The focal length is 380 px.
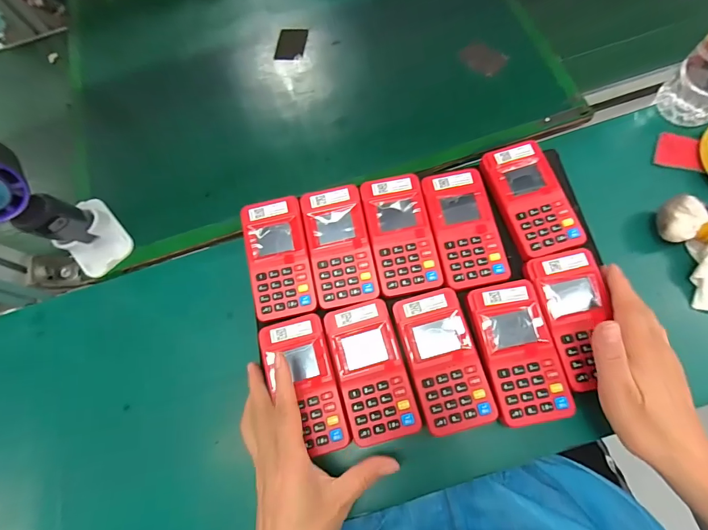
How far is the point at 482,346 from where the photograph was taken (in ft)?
1.099

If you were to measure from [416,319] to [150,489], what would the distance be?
0.454 metres

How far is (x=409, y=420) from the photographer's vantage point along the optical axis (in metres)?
0.323

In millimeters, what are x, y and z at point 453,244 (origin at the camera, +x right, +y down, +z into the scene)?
(98, -20, 368)

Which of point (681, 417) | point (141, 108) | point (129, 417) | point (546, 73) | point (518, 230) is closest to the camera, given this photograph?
point (681, 417)

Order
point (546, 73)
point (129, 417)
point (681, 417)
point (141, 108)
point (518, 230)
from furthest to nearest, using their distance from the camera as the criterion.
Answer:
point (141, 108), point (129, 417), point (546, 73), point (518, 230), point (681, 417)

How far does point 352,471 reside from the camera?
0.966 feet

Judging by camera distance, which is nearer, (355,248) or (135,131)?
(355,248)

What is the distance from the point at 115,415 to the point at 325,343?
1.144 feet

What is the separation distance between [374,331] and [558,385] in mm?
163

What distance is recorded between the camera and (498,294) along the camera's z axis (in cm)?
34.6

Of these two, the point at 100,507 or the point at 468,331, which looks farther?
the point at 100,507

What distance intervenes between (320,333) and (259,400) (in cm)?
7.8

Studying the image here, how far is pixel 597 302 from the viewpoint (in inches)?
13.38

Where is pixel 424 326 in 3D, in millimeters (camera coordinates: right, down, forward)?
(64, 56, 345)

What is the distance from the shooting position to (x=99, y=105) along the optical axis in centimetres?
58.4

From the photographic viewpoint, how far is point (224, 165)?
74.5 centimetres

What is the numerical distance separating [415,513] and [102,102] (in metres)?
0.703

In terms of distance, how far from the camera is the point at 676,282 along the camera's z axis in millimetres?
366

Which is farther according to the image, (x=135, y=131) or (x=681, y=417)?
(x=135, y=131)

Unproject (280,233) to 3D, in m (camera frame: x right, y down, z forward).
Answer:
(-0.074, -0.032, 0.384)

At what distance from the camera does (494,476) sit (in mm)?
361

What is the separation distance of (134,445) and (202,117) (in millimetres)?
551
